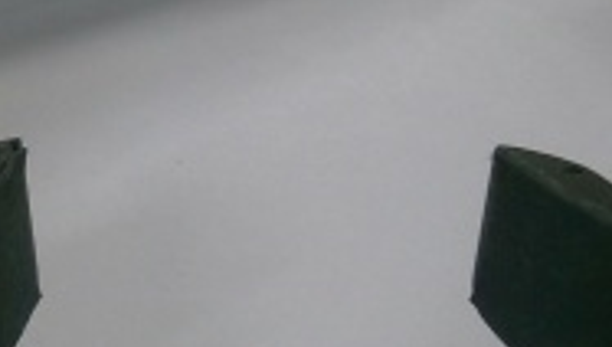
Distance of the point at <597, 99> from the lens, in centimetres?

31.0 centimetres.

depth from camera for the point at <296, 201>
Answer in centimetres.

22.4 centimetres.

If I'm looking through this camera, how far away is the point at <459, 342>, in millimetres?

220 millimetres.

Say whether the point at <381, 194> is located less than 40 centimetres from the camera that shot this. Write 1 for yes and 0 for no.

1

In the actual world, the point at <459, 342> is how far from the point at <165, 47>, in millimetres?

133 millimetres.

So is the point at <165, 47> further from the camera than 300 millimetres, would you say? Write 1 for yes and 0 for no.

0

